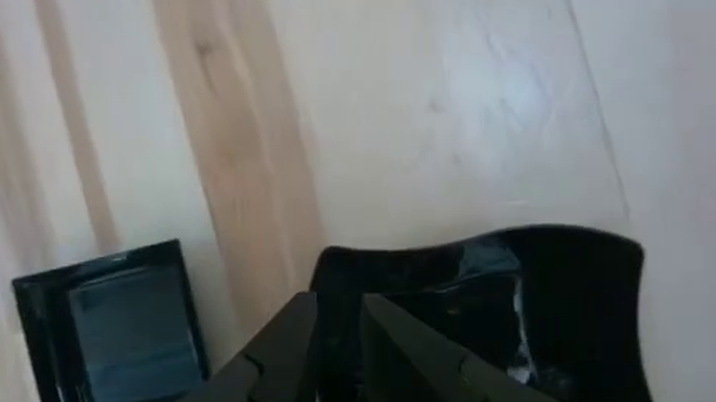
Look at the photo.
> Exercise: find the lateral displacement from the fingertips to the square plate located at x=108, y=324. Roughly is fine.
left by 3 inches
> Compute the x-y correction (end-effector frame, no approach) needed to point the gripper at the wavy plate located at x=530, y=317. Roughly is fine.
right by 2 inches and down by 0 inches
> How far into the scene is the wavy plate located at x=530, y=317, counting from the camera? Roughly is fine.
5 inches
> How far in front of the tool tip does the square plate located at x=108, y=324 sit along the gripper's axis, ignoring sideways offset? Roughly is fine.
2 inches
